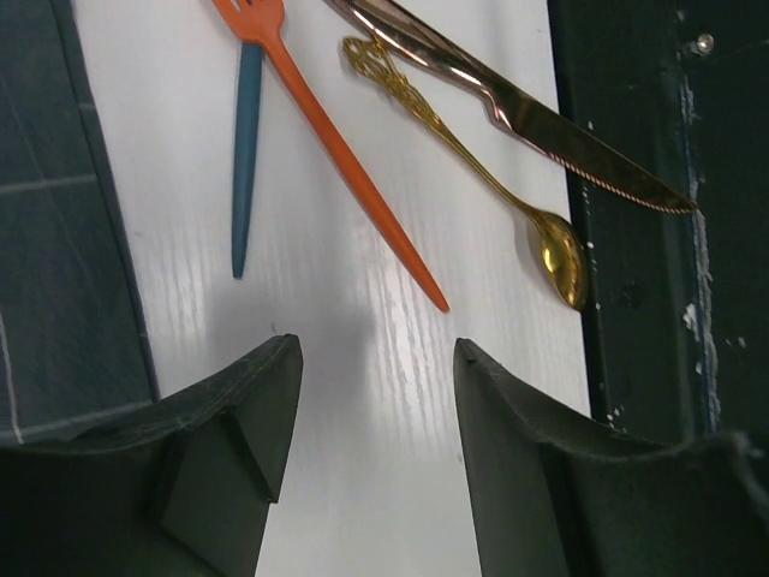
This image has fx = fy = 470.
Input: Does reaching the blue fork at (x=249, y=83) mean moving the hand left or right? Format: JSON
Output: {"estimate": "left"}
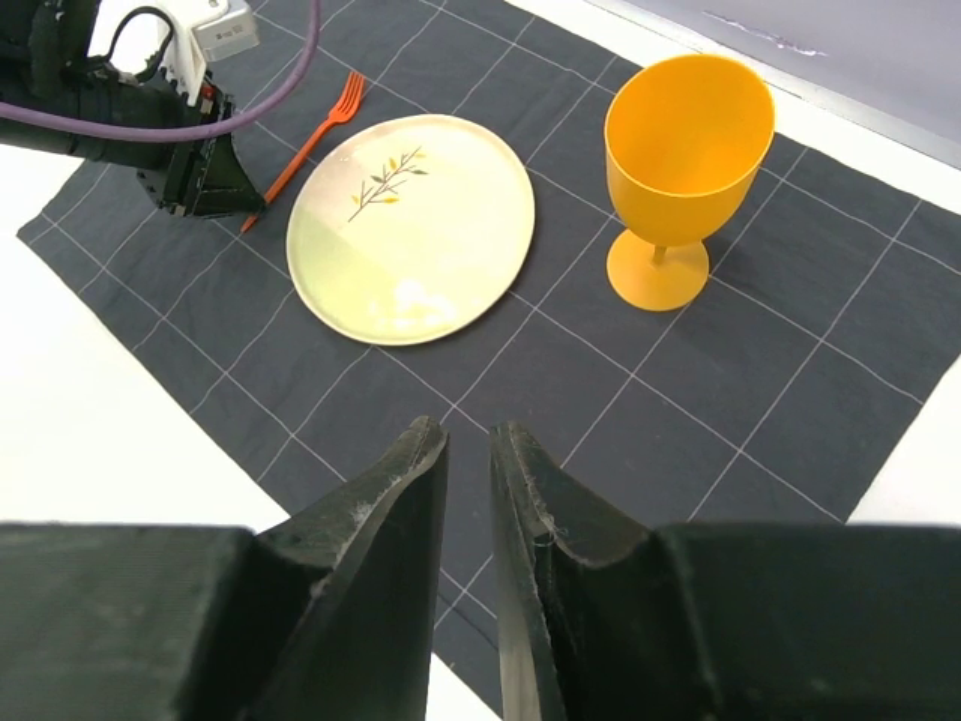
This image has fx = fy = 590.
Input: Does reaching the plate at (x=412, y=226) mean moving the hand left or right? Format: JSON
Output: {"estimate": "left"}
